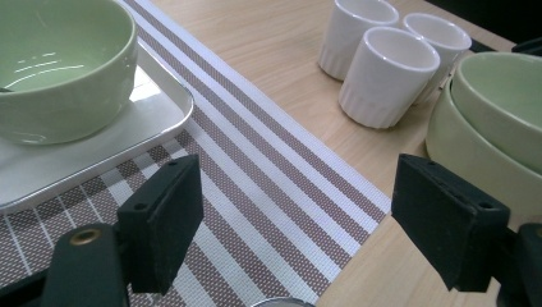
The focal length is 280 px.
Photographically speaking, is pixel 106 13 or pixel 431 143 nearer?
pixel 106 13

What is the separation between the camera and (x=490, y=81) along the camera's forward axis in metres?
0.225

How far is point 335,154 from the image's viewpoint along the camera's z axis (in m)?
0.229

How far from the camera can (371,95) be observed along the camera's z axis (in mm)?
227

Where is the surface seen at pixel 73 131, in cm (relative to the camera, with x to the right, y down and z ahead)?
(-12.2, -1.4, 16.9)

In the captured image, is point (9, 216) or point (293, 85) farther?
point (293, 85)

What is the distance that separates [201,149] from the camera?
0.211m

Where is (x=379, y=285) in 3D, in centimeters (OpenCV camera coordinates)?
(6.5, 8.1, 16.8)

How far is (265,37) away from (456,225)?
0.306m

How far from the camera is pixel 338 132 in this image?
0.246 m

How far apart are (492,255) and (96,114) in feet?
0.652

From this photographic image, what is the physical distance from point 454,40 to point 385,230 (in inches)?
7.84

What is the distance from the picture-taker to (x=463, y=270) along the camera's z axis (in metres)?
0.069

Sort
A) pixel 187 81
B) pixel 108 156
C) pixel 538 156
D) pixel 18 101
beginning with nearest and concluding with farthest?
pixel 18 101
pixel 538 156
pixel 108 156
pixel 187 81

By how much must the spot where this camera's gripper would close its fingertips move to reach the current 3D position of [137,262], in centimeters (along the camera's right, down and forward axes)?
(-4.2, 1.9, -4.7)

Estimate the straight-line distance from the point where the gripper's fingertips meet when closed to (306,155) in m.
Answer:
0.112

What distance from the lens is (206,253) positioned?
16.4 cm

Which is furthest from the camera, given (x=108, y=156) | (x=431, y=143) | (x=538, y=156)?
(x=431, y=143)

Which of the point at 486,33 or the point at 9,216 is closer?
the point at 9,216

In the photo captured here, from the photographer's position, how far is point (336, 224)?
0.189 meters

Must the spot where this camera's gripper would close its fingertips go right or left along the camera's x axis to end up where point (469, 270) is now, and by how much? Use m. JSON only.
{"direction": "right", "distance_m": 0.040}

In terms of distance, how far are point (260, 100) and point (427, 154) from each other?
6.24 inches

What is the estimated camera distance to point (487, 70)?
22.0 centimetres

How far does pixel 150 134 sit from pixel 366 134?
0.598 feet

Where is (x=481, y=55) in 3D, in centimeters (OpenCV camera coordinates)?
(16.2, -7.6, 21.2)

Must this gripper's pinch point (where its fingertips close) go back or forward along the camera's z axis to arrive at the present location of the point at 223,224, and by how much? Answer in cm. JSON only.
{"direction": "forward", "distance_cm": 6.3}

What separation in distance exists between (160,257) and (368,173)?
0.188 metres
